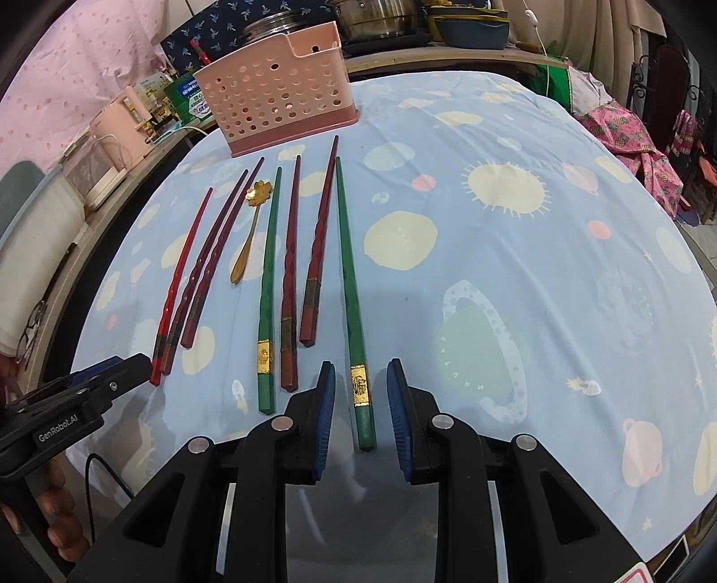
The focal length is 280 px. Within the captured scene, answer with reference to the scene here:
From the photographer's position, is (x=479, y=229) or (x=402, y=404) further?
(x=479, y=229)

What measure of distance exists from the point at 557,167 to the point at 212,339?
0.301 meters

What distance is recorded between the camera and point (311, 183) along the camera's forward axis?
0.227 m

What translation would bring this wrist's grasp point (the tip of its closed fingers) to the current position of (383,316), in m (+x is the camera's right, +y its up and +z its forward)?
(0.011, 0.029, 0.013)

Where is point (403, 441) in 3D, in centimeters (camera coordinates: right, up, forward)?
(1.3, -4.2, 7.6)

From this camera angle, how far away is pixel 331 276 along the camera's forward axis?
165mm

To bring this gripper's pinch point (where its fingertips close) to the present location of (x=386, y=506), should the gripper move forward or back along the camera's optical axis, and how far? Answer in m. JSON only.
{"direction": "back", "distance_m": 0.036}

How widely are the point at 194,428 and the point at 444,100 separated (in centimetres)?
43.3

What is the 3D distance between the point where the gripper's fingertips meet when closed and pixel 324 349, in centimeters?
2.5

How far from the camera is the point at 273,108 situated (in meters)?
0.272

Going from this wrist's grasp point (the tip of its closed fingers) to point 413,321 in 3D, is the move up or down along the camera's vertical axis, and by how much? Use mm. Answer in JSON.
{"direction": "up", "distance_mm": 27}

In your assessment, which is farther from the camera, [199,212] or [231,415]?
[199,212]

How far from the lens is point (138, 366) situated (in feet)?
0.440

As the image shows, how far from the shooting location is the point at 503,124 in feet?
0.737

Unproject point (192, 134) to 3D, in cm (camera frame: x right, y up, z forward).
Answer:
(-48.0, 47.7, 58.1)

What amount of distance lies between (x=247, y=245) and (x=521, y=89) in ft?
1.539

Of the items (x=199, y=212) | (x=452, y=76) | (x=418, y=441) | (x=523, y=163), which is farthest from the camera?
(x=452, y=76)

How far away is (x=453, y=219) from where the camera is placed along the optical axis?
0.166 metres

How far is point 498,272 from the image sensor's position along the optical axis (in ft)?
0.456

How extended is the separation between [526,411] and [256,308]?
15.9 cm

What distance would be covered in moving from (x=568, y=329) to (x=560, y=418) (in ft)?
0.150

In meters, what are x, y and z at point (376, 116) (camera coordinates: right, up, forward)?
(0.019, 0.228, 0.287)

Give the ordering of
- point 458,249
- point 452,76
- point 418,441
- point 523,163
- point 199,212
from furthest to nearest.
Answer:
1. point 452,76
2. point 199,212
3. point 523,163
4. point 458,249
5. point 418,441

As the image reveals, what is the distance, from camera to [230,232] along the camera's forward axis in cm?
22.3

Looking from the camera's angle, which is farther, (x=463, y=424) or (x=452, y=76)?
(x=452, y=76)

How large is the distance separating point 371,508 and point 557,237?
0.597ft

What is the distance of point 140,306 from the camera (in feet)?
0.678
